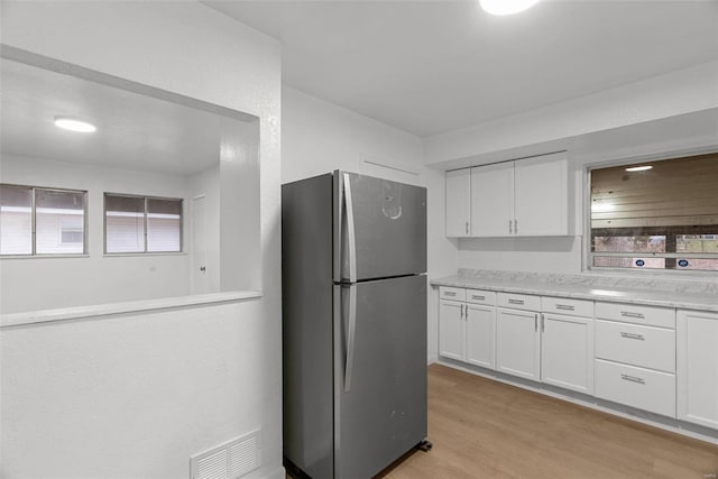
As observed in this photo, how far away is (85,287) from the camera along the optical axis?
189 inches

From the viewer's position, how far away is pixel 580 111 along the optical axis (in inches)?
104

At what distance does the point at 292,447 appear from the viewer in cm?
197

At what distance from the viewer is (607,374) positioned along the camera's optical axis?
2.62 m

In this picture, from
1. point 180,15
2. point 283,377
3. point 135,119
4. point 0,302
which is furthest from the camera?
point 0,302

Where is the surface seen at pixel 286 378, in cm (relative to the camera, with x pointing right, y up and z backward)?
(-44, -85, -202)

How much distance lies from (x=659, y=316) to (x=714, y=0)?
1962 mm

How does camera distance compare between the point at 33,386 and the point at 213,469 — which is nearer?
the point at 33,386

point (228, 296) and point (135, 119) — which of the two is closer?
point (228, 296)

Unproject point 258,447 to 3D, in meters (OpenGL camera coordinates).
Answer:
(-0.55, -1.14, -1.81)

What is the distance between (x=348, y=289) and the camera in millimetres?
1720

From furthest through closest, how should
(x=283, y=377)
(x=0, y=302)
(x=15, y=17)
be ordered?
(x=0, y=302) > (x=283, y=377) > (x=15, y=17)

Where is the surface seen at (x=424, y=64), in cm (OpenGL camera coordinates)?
(44, 117, -219)

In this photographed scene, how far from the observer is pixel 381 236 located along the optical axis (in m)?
1.91

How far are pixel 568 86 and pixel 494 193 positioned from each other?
1277 millimetres

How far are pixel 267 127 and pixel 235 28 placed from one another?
1.70 feet

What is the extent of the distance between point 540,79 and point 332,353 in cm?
236

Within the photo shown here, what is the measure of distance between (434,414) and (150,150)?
4438 millimetres

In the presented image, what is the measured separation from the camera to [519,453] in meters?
2.11

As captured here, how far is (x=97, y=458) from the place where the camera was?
1351mm

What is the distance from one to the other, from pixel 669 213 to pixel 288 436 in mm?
3585

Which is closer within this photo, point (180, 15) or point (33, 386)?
point (33, 386)

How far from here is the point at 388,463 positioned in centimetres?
194
